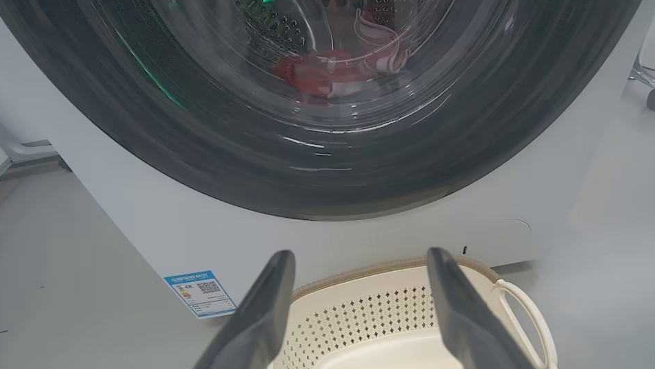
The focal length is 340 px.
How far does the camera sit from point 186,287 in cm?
45.8

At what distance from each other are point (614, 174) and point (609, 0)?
1.905ft

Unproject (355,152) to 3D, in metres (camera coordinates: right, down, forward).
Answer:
(0.025, -0.029, 0.313)

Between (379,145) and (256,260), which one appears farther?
(256,260)

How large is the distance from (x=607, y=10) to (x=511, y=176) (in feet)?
0.61

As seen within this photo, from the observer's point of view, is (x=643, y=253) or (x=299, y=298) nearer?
(x=299, y=298)

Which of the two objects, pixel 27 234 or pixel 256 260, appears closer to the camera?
pixel 256 260

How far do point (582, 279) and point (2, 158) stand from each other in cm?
130.8

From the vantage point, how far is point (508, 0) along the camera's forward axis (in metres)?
0.27

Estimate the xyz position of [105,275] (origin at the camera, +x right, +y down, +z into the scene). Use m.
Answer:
(-0.419, 0.173, 0.654)

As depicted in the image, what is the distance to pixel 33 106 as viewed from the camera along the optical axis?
0.30 metres

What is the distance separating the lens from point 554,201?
15.84 inches

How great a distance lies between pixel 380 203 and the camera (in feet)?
1.10

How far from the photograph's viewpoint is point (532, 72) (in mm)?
267

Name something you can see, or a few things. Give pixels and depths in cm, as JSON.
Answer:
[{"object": "clothes", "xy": [322, 74], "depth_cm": 36.2}]

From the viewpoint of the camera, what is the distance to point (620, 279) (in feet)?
1.53

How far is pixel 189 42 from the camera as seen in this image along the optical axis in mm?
288

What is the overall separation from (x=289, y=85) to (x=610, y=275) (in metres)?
0.54
